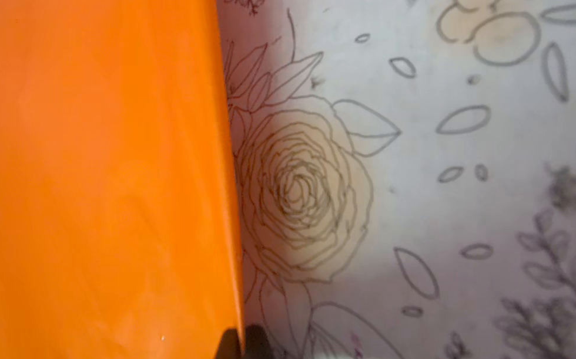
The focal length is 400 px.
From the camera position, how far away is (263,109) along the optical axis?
10.0 cm

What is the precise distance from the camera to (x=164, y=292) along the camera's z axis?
0.11 m

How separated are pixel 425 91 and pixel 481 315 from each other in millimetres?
38

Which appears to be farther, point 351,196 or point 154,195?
point 154,195

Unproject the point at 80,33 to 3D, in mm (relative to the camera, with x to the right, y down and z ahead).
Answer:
(-71, -47, 123)

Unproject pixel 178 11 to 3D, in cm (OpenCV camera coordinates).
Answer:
(-3.1, -4.4, 10.3)

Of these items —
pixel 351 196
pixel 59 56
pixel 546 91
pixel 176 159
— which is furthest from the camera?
pixel 59 56

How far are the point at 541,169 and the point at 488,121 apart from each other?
0.01 m

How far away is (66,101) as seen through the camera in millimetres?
130

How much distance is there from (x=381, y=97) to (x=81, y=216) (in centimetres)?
10.4

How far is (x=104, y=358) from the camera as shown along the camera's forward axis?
130 millimetres

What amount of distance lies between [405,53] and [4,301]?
18.5 cm

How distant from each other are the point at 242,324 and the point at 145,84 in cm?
6.6

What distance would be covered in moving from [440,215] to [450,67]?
0.03 m

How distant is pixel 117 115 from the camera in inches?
4.56

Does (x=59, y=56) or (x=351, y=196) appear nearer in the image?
(x=351, y=196)

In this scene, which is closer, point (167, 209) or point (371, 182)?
point (371, 182)

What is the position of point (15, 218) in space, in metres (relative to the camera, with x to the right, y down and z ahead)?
(-0.115, 0.015, 0.159)

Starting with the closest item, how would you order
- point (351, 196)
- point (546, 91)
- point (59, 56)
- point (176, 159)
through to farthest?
point (546, 91)
point (351, 196)
point (176, 159)
point (59, 56)

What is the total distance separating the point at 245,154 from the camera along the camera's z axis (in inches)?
4.11

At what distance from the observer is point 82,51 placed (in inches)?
4.85

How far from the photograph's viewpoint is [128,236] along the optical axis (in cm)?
11.8

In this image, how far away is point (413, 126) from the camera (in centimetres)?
7.9
